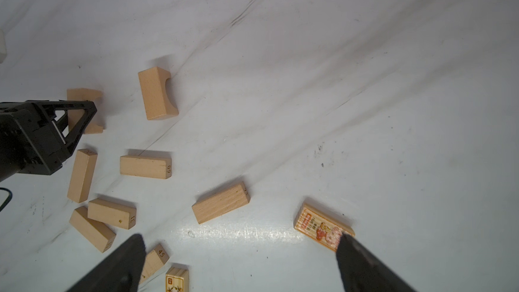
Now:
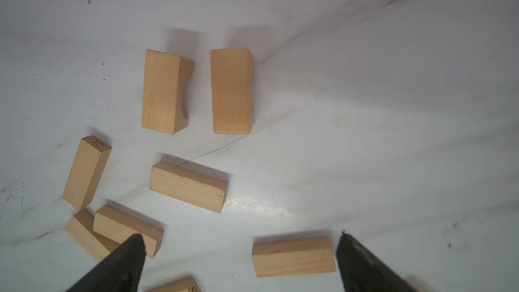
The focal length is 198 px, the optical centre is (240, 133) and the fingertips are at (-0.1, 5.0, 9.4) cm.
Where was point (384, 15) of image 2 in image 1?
[233, 31]
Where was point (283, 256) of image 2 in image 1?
[211, 200]
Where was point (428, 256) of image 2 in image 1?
[312, 177]
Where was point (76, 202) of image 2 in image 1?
[76, 197]
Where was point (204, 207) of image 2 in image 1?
[156, 177]
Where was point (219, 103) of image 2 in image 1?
[147, 101]
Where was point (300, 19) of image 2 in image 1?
[191, 45]
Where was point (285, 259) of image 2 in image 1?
[213, 202]
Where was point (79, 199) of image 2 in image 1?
[78, 194]
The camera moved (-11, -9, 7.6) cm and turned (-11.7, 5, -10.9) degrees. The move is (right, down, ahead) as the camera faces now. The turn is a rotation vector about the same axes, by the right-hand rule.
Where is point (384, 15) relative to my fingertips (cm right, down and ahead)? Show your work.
In image 1: (233, 31)
Lens distortion: small
Corrected for the turn = (233, 31) rotated by (11.7, -5, 10.9) degrees = (240, -28)
Parallax in x = 240 - 384 = -144 px
Pixels from centre = 240 - 240 = 0 px
Depth = (focal length * move right - pixels from centre * move ahead) / parallax = (198 * (-11) - 0 * 7.6) / (-144) = (-2178 - 0) / (-144) = -2178 / (-144) = 15.1 cm
Right of the camera ~ 11.1 cm
Down from the camera ~ -8.4 cm
Offset = (right, down, depth) - fingertips = (11.1, -8.4, 15.1) - (-0.1, 5.0, 9.4) = (11.2, -13.4, 5.7) cm
Between the fingers? no
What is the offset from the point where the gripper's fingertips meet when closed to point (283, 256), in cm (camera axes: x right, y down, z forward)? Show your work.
In image 1: (211, 200)
Lens distortion: small
Corrected for the turn = (211, 200) rotated by (11.7, -5, 10.9) degrees = (187, 150)
Parallax in y = 150 - 256 = -106 px
Pixels from centre = 150 - 133 = 17 px
Depth = (focal length * move down - pixels from centre * move ahead) / parallax = (198 * (-9) - 17 * 7.6) / (-106) = (-1782 - 129.2) / (-106) = -1911.2 / (-106) = 18.0 cm
Right of the camera ~ 3.9 cm
Down from the camera ~ 10.5 cm
Offset = (right, down, depth) - fingertips = (3.9, 10.5, 18.0) - (-0.1, 5.0, 9.4) = (4.0, 5.5, 8.6) cm
Between the fingers? no
